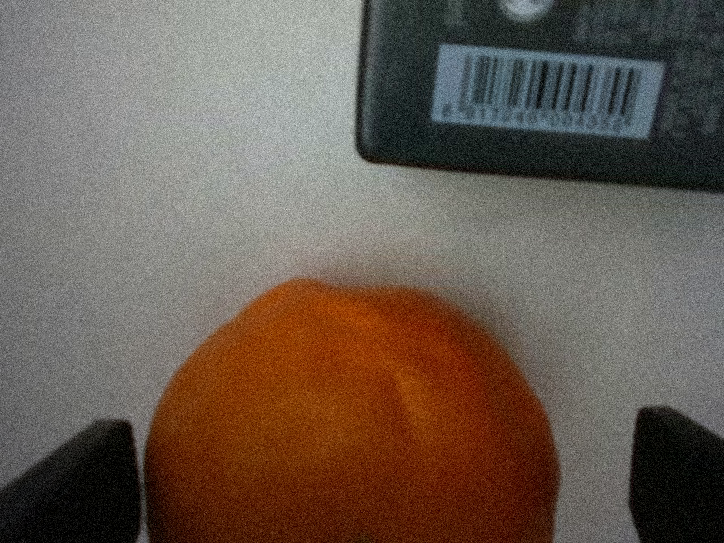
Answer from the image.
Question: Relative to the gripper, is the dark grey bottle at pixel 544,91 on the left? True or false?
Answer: false

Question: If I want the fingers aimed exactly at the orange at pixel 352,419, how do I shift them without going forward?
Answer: 0.6 cm left / 1.3 cm up

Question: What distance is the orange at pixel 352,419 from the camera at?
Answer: 10.7 cm

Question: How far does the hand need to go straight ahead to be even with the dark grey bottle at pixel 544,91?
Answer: 2.4 cm

